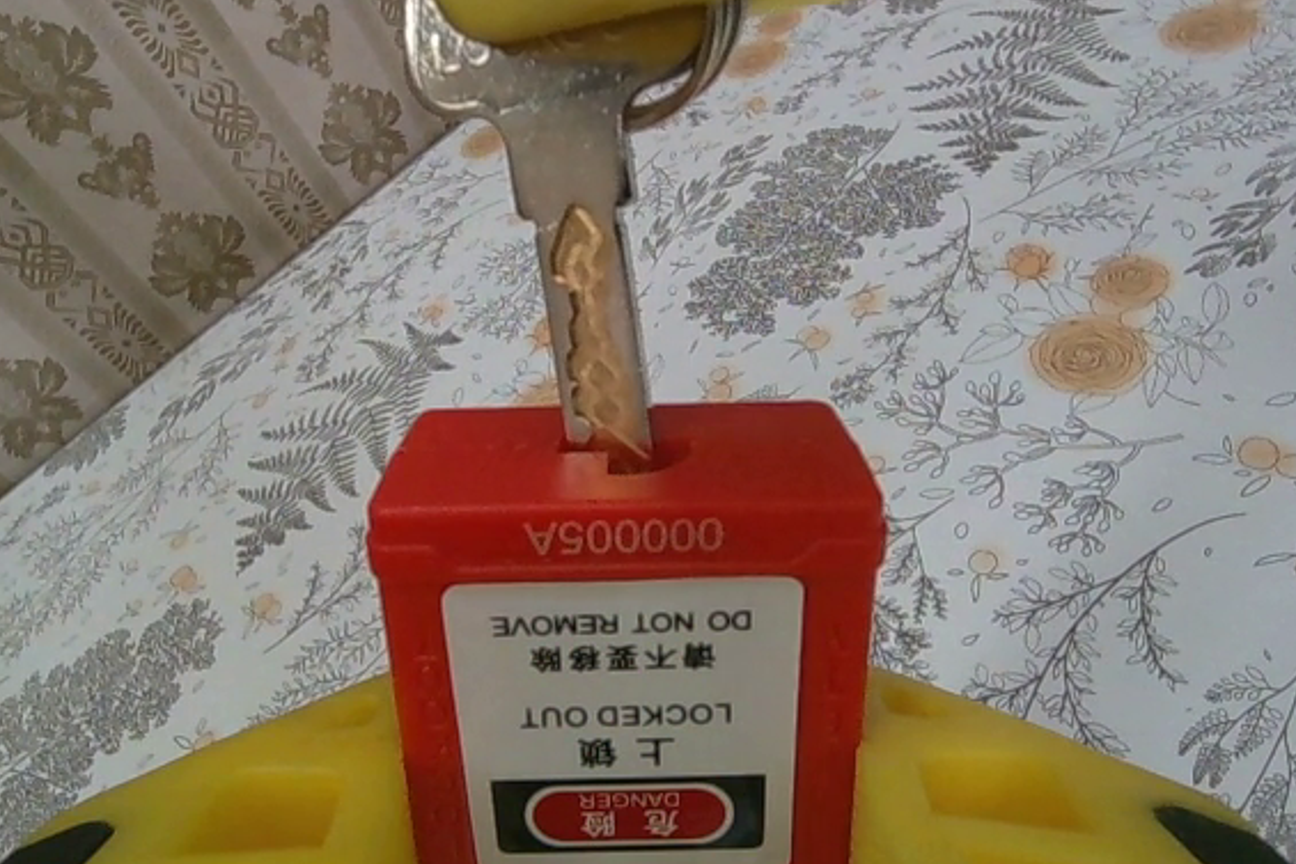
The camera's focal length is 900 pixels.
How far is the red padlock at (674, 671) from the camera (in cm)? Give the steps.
Actual size ≈ 3.7 cm
Edge pixels: (393, 671), (865, 671)
Size in pixels = 865 − 393 = 472 px
Distance from the camera = focal length × actual size / size in pixels = 900 × 3.7 / 472 = 7.1 cm
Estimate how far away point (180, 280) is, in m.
0.582
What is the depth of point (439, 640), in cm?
6.8
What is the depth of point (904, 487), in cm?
32.3
